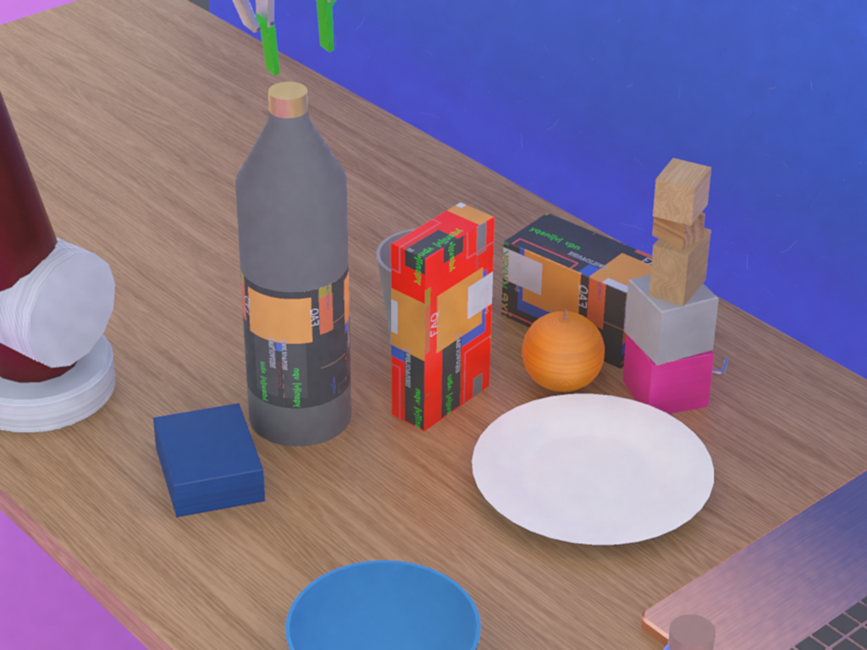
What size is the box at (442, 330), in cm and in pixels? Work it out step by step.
Physical span ≈ 18.1 cm
Edge pixels: (442, 213), (442, 418)
Apparent span = 418 − 213 = 205 px
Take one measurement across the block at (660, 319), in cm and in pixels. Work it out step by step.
Physical span ≈ 7.5 cm
Edge pixels: (626, 316), (714, 326)
Apparent span = √((714 − 626)² + (326 − 316)²) = 89 px
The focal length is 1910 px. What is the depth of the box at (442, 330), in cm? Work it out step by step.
Distance from the camera = focal length × physical span / apparent span = 1910 × 18.1 / 205 = 168.6 cm
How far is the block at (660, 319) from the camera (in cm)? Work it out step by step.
Distance from the camera = focal length × physical span / apparent span = 1910 × 7.5 / 89 = 161.0 cm
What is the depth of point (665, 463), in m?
1.576
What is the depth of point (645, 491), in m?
1.550
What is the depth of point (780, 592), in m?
1.439
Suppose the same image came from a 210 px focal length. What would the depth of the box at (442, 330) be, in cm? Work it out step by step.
Distance from the camera = focal length × physical span / apparent span = 210 × 18.1 / 205 = 18.5 cm
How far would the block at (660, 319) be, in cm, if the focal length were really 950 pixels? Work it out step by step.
Distance from the camera = focal length × physical span / apparent span = 950 × 7.5 / 89 = 80.1 cm
